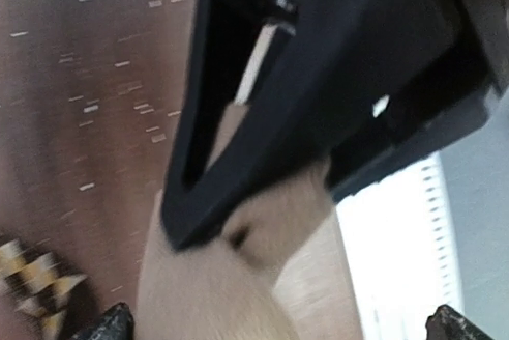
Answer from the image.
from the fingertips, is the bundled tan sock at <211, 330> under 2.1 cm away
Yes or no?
No.
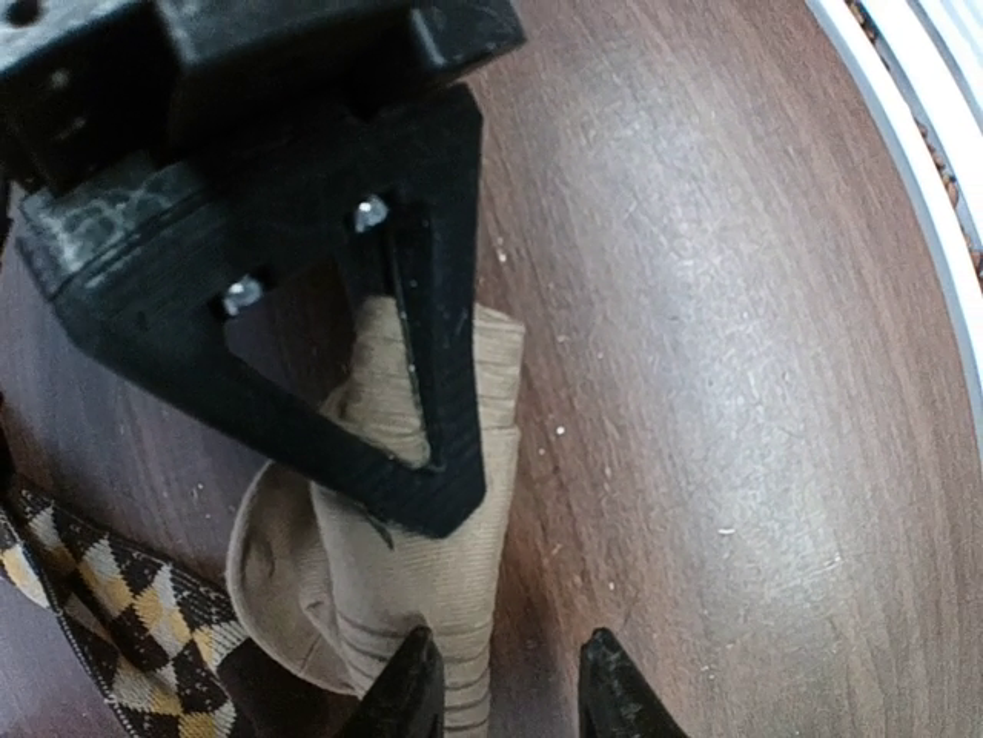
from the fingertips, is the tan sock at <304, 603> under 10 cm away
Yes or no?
Yes.
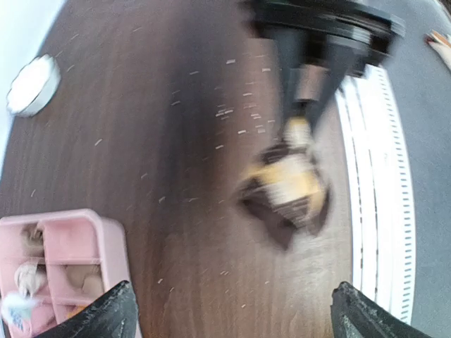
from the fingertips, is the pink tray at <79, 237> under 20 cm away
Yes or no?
No.
